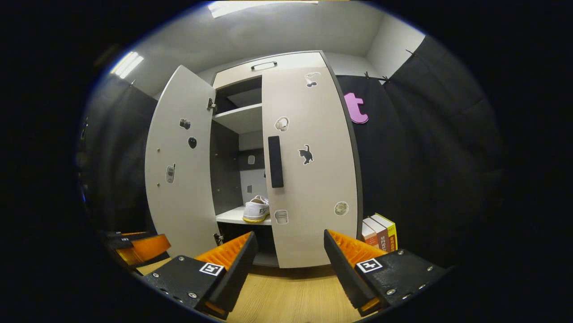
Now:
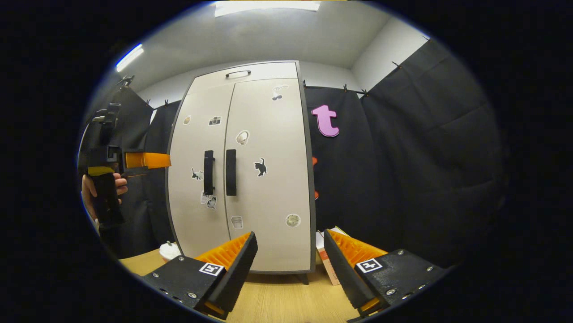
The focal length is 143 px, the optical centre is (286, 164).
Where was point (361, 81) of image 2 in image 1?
[379, 68]
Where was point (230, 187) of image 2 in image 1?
[274, 178]
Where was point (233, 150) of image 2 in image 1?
[276, 137]
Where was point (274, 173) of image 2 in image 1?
[320, 160]
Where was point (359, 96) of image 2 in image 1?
[381, 82]
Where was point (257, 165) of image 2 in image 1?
[302, 152]
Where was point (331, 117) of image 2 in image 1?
[359, 104]
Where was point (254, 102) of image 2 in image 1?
[288, 90]
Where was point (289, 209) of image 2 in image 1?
[337, 197]
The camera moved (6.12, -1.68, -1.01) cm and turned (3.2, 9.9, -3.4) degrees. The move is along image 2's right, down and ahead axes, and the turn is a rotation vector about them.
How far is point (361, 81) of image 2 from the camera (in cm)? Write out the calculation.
Match in image 1: (379, 68)
Lens distortion: too large to triangulate
Depth by eye ≈ 155.6 cm
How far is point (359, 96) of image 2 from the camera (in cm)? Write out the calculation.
Match in image 1: (381, 82)
Lens distortion: too large to triangulate
Depth by eye ≈ 105.4 cm
